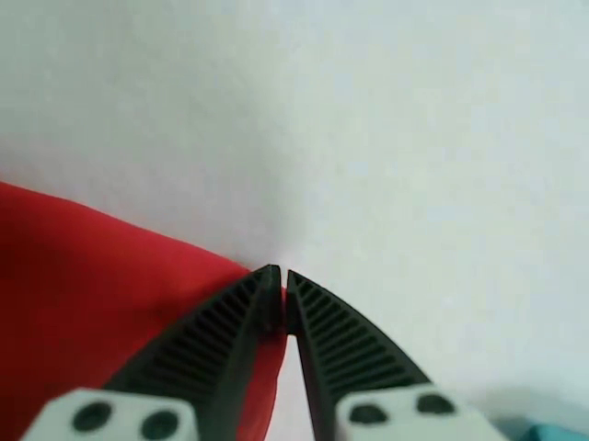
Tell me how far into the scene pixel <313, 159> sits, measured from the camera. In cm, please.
It's 13.3 centimetres away.
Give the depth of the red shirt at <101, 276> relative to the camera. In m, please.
Roughly 0.131 metres from the viewpoint.
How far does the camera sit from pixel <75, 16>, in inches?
Estimated at 4.7 inches.
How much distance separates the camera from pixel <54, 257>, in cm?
It's roughly 12.8 centimetres from the lens.
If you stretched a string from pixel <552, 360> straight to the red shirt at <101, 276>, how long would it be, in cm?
Straight line: 15.7 centimetres.
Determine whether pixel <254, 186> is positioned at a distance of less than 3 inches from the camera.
No
